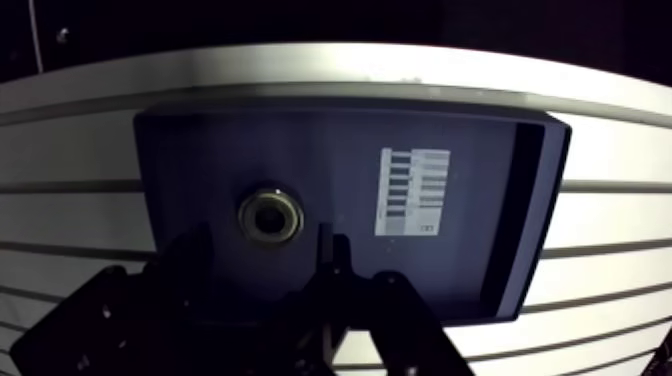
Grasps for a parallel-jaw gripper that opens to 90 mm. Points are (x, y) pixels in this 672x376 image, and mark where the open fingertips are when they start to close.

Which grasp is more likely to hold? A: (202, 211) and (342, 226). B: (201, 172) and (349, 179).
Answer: A

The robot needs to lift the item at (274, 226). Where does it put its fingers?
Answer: [[221, 199], [322, 228]]

